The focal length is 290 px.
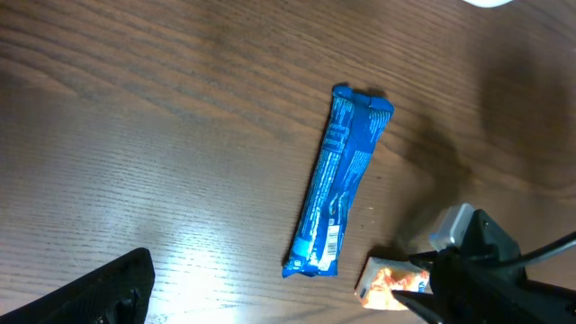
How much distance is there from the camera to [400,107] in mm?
310

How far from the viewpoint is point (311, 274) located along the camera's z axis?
0.305 meters

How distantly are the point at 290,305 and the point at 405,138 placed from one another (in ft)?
0.743

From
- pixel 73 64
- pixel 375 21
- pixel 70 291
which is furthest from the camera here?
pixel 375 21

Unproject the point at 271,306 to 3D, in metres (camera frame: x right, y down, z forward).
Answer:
(-0.021, 0.159, 0.322)

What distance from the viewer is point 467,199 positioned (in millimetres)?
365

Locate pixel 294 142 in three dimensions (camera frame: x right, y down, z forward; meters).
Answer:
(0.004, -0.020, 0.286)

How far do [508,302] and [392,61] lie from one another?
274mm

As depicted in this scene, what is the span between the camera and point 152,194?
0.856ft

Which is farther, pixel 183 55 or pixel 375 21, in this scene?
pixel 375 21

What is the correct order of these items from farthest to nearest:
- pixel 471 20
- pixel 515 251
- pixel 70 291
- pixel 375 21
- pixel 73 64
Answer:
pixel 471 20 → pixel 375 21 → pixel 515 251 → pixel 73 64 → pixel 70 291

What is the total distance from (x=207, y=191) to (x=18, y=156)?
14.7cm

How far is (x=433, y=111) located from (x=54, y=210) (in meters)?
0.377

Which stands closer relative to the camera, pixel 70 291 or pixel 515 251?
pixel 70 291

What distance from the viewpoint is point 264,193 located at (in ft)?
0.949

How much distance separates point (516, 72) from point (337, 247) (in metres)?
0.295

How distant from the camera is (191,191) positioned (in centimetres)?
27.0

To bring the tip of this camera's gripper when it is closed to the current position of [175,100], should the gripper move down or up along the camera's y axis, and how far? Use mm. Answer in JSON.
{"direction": "up", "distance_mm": 87}

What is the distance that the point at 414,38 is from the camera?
0.971ft

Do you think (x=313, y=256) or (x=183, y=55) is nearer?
(x=183, y=55)

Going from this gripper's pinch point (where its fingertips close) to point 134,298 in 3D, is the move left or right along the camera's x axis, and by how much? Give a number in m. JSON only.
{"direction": "left", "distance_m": 0.048}

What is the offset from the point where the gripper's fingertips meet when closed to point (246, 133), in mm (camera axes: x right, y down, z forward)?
(-40, -61, 176)

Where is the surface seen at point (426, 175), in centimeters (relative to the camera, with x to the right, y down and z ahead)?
(15.8, 1.4, 33.8)

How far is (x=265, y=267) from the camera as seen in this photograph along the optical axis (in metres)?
0.309

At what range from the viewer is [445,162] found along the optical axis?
0.342 metres

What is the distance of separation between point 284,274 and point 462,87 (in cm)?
28.3

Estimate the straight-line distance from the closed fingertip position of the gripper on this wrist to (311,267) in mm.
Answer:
213
